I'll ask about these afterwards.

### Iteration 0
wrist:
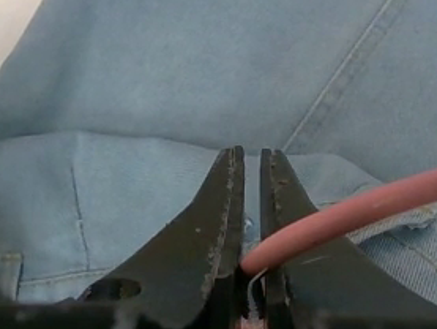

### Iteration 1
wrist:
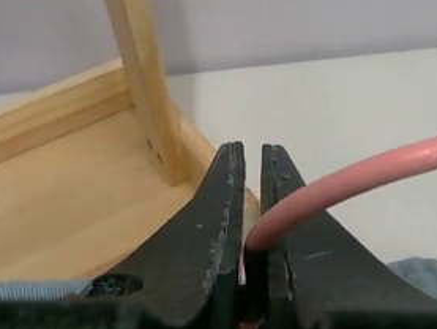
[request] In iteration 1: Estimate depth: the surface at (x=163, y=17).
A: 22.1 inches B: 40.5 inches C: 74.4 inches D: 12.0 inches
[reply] A: 22.1 inches
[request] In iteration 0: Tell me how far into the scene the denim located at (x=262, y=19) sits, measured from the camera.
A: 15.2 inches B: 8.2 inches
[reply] A: 15.2 inches
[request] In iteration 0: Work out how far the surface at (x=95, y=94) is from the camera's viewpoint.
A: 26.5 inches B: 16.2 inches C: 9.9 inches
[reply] B: 16.2 inches
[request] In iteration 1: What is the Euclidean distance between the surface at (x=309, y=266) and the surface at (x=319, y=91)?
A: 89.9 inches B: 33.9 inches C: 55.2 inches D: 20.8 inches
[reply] D: 20.8 inches
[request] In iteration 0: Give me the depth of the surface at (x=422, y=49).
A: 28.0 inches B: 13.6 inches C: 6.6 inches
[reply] B: 13.6 inches
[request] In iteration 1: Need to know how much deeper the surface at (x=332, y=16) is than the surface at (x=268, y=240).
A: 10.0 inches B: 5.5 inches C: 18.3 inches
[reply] C: 18.3 inches
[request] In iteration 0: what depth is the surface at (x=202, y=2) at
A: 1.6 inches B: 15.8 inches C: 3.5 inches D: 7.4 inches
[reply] B: 15.8 inches
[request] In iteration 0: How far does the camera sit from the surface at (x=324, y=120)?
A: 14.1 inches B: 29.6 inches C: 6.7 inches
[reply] A: 14.1 inches
